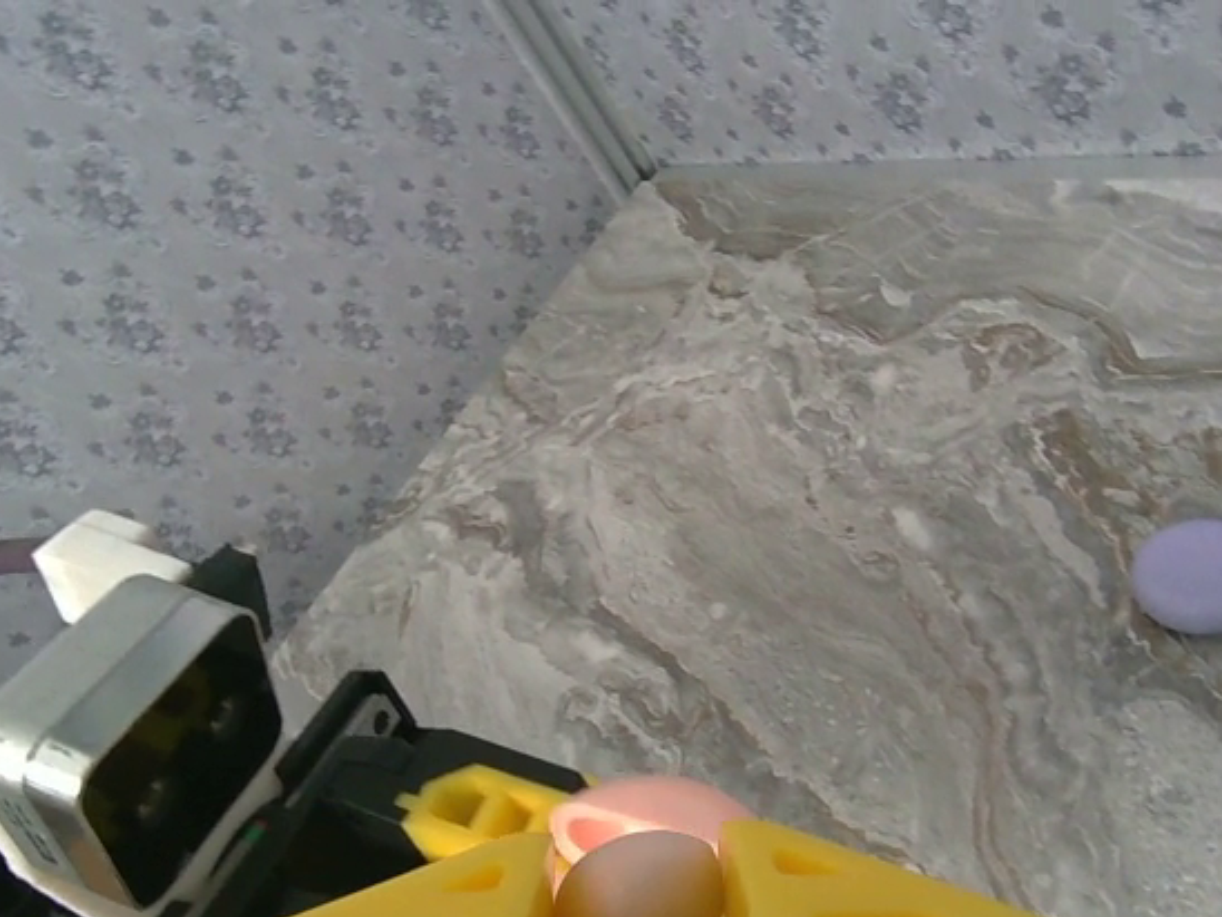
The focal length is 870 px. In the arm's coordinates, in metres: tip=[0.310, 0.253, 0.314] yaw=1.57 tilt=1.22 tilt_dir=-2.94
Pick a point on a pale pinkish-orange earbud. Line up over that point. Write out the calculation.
Pale pinkish-orange earbud: pixel (636, 904)
Going straight down, the gripper lands at: (637, 866)
Offset right in the image ≈ 0.002 m
Offset up in the image ≈ -0.006 m
Image right, in the arm's axes = (cos(yaw), sin(yaw)) = (cos(1.57), sin(1.57)) = (0.001, 1.000)
Image up, in the arm's axes = (-sin(yaw), cos(yaw)) = (-1.000, 0.001)
Move = offset right × image right + offset up × image up = 0.002 × (0.001, 1.000) + (-0.006) × (-1.000, 0.001) = (0.006, 0.002) m
New position = tip + move = (0.310, 0.253) + (0.006, 0.002) = (0.316, 0.255) m
Length of the move = √(0.006² + 0.002²) = 0.006 m
Lined up before the move (within 0.02 m)? 0.006 < 0.02, so yes
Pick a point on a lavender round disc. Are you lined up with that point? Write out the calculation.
Lavender round disc: pixel (1205, 572)
Going straight down, the gripper lands at: (637, 866)
Offset right in the image ≈ 0.110 m
Offset up in the image ≈ 0.181 m
Image right, in the arm's axes = (cos(yaw), sin(yaw)) = (cos(1.57), sin(1.57)) = (0.001, 1.000)
Image up, in the arm's axes = (-sin(yaw), cos(yaw)) = (-1.000, 0.001)
Move = offset right × image right + offset up × image up = 0.110 × (0.001, 1.000) + 0.181 × (-1.000, 0.001) = (-0.181, 0.110) m
New position = tip + move = (0.310, 0.253) + (-0.181, 0.110) = (0.129, 0.363) m
Length of the move = √((-0.181)² + 0.110²) = 0.212 m
Lined up (within 0.02 m)? 0.212 ≥ 0.02, so no
